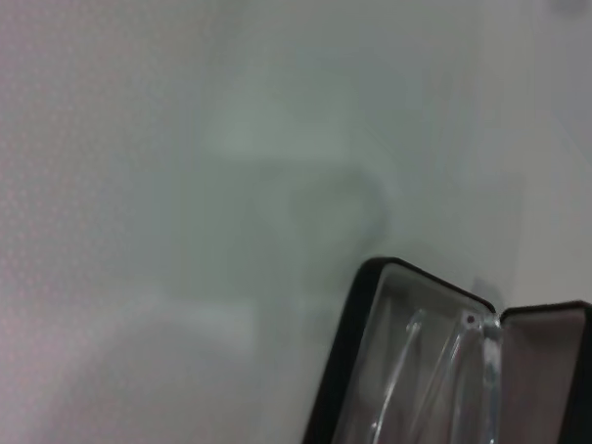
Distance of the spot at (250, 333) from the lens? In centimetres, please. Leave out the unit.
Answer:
20.2
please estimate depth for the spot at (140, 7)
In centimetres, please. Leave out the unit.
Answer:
18.4
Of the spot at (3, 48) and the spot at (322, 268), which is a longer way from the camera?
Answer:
spot at (322, 268)
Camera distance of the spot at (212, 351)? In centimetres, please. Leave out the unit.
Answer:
19.5
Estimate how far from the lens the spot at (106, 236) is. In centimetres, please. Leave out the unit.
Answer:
17.8
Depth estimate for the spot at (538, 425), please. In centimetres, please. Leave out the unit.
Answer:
19.1
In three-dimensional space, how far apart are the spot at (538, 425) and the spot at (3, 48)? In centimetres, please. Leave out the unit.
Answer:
19.6
